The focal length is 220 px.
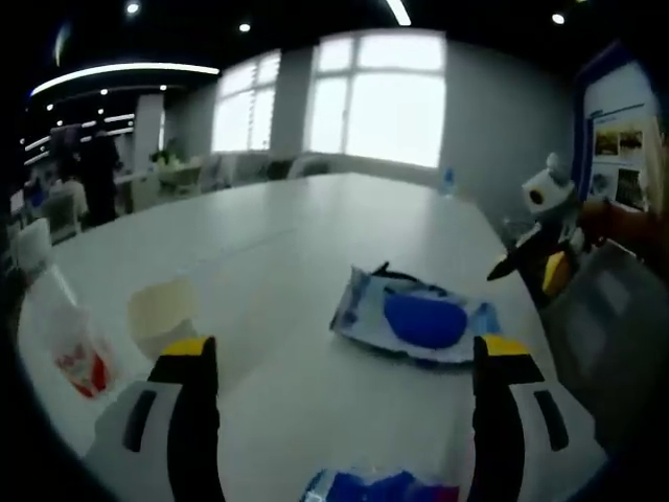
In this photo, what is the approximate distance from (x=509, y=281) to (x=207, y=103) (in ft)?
17.481

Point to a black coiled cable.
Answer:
(389, 275)

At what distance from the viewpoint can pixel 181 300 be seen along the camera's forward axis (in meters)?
0.145

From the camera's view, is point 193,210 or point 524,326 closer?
point 524,326

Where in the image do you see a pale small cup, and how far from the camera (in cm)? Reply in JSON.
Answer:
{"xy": [161, 312], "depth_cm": 12.8}

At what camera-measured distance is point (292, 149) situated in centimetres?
282.2

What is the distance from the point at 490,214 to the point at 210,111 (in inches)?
200.65

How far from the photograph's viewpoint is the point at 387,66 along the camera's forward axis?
1.934 metres

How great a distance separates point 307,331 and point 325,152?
275.2 centimetres

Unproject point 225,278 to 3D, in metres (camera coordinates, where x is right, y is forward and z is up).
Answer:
(-0.184, 0.308, -0.052)

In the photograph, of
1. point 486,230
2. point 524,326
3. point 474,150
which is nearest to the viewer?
point 524,326

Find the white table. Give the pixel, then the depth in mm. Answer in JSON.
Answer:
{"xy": [273, 234], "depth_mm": 488}

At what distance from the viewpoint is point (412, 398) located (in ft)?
0.532

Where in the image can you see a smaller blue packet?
(383, 487)

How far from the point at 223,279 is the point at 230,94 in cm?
440.2

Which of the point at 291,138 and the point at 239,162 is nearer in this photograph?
the point at 239,162

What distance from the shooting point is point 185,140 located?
3.987 m

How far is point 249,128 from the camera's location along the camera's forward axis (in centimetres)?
308.5

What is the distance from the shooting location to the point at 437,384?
176 millimetres

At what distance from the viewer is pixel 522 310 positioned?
287 mm

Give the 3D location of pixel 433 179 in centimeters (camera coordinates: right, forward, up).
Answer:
(96.6, 218.0, 70.7)
